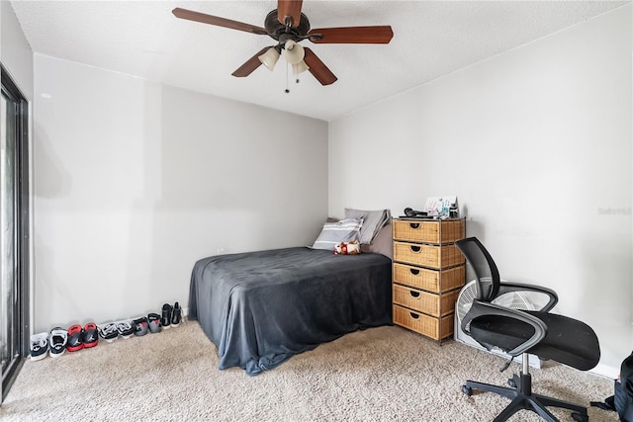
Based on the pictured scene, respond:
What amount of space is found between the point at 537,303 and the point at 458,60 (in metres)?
2.04

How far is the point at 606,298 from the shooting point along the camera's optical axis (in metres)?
1.93

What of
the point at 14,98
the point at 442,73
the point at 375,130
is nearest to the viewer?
the point at 14,98

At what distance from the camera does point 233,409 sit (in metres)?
1.62

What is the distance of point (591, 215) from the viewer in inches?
77.6

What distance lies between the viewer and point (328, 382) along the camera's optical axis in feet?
6.12

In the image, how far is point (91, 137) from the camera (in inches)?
102

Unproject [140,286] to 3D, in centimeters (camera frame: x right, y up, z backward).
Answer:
(-167, -71, -281)

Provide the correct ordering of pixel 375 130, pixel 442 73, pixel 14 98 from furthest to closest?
pixel 375 130
pixel 442 73
pixel 14 98

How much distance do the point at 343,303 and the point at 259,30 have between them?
210cm

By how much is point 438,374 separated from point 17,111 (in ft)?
11.6

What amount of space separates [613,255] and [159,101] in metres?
3.83

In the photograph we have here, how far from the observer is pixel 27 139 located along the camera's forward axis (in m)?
2.25

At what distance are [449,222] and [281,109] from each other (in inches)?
93.8

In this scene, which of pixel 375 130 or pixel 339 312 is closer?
pixel 339 312

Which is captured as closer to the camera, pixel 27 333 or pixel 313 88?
pixel 27 333

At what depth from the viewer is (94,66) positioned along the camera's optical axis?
2.58m

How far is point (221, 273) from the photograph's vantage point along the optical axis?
246 cm

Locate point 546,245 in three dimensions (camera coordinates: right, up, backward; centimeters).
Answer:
(169, -25, -218)

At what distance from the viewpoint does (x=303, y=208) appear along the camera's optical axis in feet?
12.8

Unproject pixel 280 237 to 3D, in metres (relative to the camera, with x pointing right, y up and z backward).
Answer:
(-0.45, -0.33, -3.71)

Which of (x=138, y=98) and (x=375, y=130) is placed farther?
(x=375, y=130)

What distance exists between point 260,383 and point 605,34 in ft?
10.4
